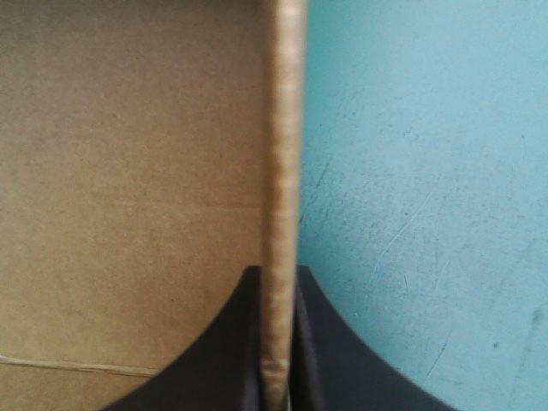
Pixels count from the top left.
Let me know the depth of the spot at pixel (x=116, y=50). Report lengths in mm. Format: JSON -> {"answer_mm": 175}
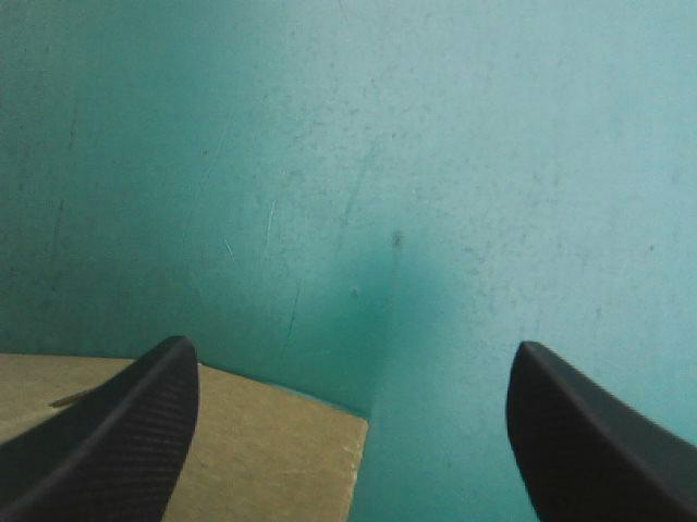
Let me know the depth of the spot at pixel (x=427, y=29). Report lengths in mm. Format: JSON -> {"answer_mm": 296}
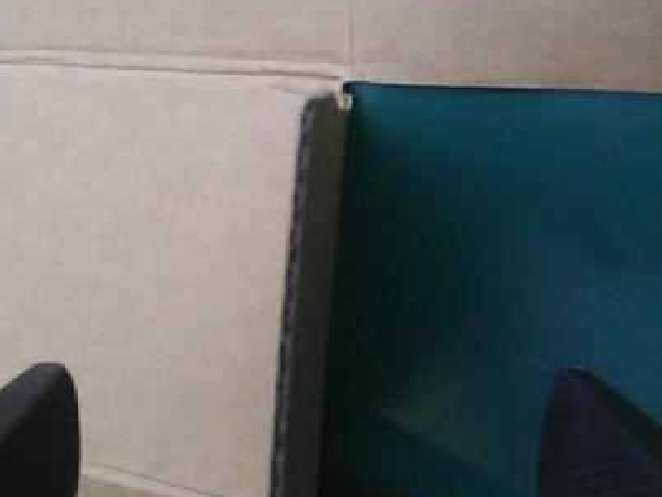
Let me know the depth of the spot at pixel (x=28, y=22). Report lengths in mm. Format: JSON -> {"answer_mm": 208}
